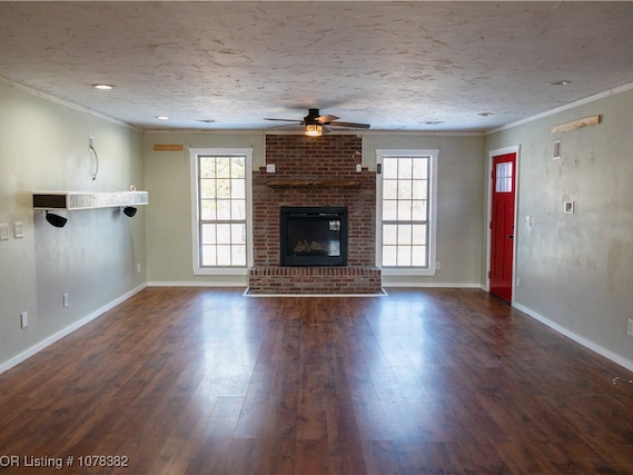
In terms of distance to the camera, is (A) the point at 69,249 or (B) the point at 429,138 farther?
(B) the point at 429,138

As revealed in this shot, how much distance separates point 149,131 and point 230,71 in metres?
4.05

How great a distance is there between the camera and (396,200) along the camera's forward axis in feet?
24.7

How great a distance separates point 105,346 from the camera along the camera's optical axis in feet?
15.0

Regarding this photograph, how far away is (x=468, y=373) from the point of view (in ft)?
12.8

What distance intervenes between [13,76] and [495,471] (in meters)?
4.33

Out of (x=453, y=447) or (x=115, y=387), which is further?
(x=115, y=387)

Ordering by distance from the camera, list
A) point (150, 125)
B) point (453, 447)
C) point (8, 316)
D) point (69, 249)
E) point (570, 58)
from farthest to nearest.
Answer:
point (150, 125) → point (69, 249) → point (8, 316) → point (570, 58) → point (453, 447)

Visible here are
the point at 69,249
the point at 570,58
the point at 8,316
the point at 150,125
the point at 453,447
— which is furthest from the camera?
the point at 150,125

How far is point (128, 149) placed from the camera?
664 cm

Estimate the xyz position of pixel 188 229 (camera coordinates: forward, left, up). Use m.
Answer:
(7.37, 1.96, 0.12)

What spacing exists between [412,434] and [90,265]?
13.6 ft

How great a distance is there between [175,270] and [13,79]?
4.02 metres

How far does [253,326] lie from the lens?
526cm

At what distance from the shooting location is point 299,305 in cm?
630

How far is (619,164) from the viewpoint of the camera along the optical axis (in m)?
4.19

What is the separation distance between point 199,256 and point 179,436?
190 inches

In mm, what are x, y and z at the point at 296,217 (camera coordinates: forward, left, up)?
(7337, 306, 305)

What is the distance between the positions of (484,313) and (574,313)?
121cm

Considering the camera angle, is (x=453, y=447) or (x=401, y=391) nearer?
(x=453, y=447)

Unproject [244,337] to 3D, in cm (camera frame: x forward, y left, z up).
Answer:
(485, 73, -101)

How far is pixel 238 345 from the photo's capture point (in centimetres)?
459

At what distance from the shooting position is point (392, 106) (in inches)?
201
